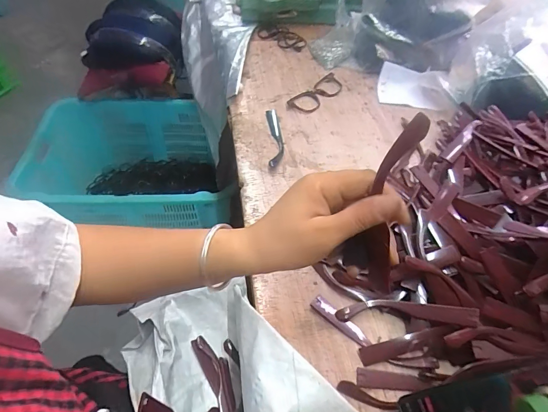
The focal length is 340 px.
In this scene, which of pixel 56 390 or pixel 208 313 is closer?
pixel 56 390

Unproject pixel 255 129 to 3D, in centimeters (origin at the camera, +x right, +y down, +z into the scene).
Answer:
(-3.6, -14.9, 66.5)

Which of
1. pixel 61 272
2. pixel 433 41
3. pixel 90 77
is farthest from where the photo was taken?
pixel 90 77

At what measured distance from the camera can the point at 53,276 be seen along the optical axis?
30.7 centimetres

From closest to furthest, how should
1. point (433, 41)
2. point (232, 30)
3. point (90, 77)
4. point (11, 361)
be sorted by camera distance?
point (11, 361) < point (433, 41) < point (232, 30) < point (90, 77)

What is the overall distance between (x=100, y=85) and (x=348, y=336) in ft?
4.888

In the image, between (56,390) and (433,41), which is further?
(433,41)

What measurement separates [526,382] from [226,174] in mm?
1042

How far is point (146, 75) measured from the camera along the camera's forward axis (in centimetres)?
144.8

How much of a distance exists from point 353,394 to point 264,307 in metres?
0.138

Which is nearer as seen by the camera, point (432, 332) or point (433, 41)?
point (432, 332)

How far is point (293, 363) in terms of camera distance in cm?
37.6

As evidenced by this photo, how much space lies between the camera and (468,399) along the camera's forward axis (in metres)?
0.272

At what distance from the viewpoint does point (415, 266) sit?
1.330 feet

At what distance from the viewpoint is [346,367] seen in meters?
0.390

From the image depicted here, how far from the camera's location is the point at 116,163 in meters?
1.771

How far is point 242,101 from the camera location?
72.4cm

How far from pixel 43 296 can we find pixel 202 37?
4.089 ft

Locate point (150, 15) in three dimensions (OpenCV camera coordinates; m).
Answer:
(-0.570, -0.878, 1.563)

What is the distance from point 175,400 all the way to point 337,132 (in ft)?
1.731

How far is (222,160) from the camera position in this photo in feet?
3.805

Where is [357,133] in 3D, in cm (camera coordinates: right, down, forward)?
(16.4, -14.2, 66.5)

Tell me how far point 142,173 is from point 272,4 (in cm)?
121.0
